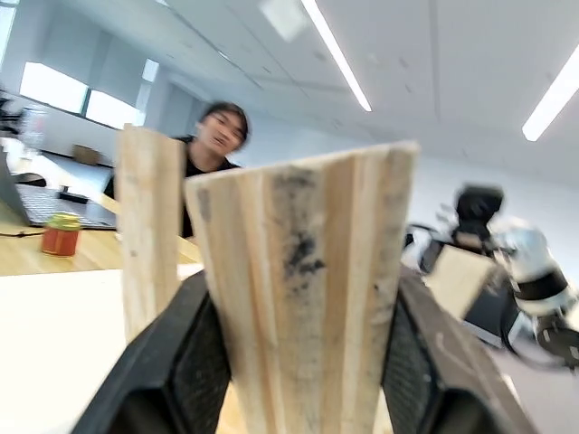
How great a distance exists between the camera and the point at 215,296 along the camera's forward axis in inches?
2.68

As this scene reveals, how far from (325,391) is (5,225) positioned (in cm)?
66.6

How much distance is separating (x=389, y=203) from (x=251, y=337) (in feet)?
0.15

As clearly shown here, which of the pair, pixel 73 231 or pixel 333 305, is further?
pixel 73 231

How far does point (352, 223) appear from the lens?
0.06 meters

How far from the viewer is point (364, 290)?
63 mm

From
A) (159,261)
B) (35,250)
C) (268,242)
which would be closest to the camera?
(268,242)

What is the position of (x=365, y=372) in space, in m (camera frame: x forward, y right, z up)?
(0.073, 0.018, -0.036)

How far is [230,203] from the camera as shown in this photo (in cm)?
5.9

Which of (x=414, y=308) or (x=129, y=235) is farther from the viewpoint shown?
(x=129, y=235)

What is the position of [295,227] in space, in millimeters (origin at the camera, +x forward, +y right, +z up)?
(57, -1, 2)

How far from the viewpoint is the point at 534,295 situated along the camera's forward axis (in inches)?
12.90

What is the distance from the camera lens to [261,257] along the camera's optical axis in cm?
6.1

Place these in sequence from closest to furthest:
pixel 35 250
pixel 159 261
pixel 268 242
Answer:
pixel 268 242 → pixel 159 261 → pixel 35 250

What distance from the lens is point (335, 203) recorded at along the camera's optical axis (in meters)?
0.06

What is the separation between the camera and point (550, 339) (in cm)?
32.3

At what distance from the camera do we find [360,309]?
0.07 m

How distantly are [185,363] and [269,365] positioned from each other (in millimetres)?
23

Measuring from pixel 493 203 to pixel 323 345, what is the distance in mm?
305

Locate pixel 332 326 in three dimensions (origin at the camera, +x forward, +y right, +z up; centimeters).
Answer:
(6.6, 0.8, -2.2)

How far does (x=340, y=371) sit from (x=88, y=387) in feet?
0.91

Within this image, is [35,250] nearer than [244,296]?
No
